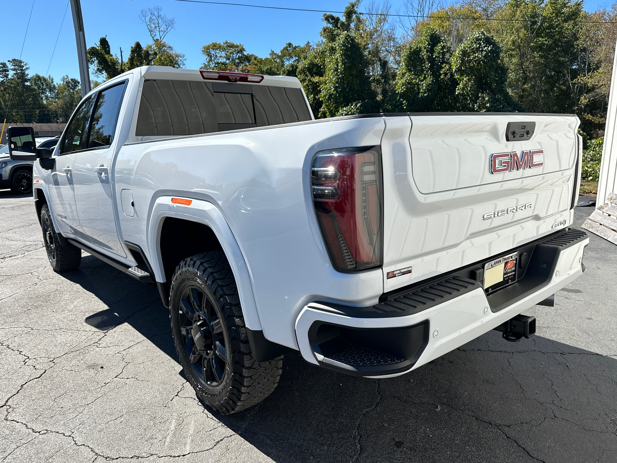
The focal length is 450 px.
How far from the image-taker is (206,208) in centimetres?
225

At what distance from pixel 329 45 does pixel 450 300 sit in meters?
25.1

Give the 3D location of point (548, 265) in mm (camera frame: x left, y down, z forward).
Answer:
(-1376, 193, 2582)

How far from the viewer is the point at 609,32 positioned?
27.0 meters

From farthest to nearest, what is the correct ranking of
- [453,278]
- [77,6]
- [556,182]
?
[77,6]
[556,182]
[453,278]

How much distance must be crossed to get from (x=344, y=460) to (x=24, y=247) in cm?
678

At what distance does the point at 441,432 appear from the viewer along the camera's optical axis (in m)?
2.41

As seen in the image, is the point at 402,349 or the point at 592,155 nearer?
the point at 402,349

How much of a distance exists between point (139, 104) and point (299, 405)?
8.27 ft

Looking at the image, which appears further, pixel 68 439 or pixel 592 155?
pixel 592 155

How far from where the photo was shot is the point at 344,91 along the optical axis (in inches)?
921

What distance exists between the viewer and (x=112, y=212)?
135 inches

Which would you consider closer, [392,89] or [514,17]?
[392,89]

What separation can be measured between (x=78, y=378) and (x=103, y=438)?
80cm

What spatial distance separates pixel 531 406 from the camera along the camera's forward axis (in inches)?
103

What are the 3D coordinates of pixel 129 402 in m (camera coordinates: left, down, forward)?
(1.10, 1.05, 2.76)

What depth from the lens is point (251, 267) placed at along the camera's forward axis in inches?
81.2

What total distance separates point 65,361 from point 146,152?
1720mm

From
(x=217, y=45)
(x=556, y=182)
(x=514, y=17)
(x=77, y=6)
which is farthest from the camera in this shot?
(x=217, y=45)

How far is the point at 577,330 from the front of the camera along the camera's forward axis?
11.9 feet

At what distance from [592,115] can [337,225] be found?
34225mm

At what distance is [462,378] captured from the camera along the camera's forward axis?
2937 millimetres

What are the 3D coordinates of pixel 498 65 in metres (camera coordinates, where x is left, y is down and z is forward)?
(-8.30, -7.23, 19.55)
